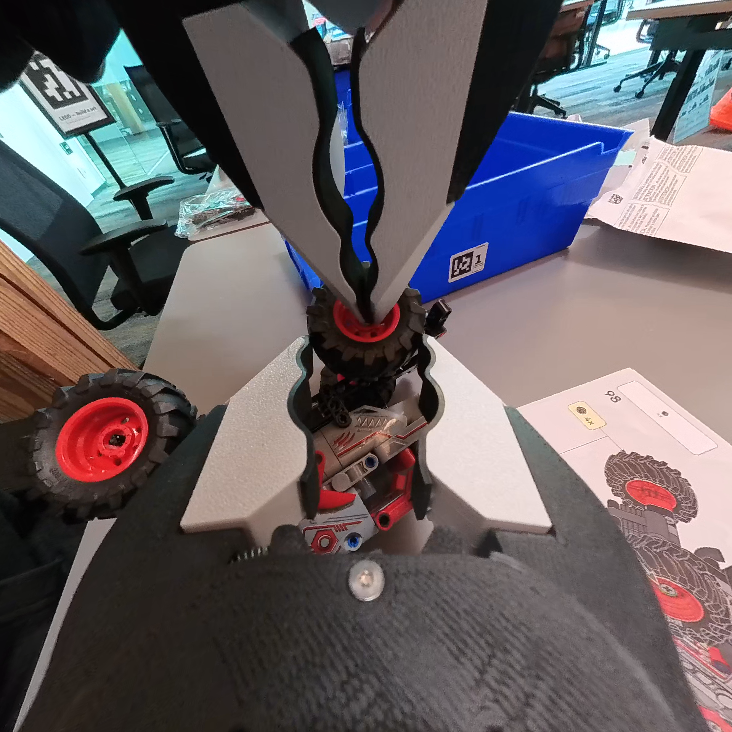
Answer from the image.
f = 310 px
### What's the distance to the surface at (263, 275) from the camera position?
0.40 metres.

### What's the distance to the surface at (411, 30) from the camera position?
0.06 metres.

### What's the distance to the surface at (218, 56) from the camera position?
0.07 metres.

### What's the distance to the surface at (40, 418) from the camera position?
0.11 metres.

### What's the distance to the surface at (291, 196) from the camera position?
0.09 metres.

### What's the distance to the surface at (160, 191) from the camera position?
3.62 metres.

